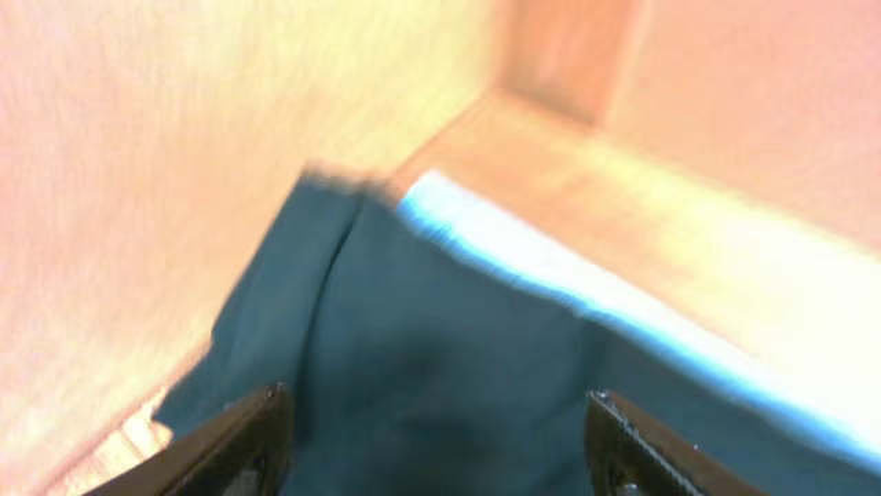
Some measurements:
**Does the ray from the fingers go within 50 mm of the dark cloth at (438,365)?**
Nope

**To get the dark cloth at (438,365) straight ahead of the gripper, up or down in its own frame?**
Down

